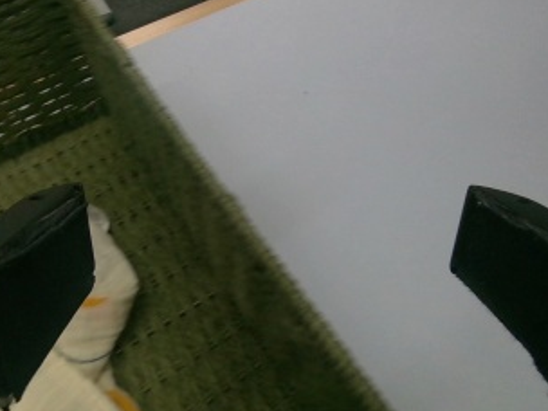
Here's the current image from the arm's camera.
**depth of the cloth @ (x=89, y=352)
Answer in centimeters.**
Depth: 20.0 cm.

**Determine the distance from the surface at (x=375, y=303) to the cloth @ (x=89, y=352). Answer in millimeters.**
Straight line: 171 mm.

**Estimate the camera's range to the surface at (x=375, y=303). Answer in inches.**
That's 9.9 in.

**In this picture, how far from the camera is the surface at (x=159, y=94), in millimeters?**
The camera is 320 mm from the surface at (x=159, y=94).

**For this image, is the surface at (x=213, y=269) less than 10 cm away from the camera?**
no

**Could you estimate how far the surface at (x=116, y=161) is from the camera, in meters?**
I'd say 0.281 m.

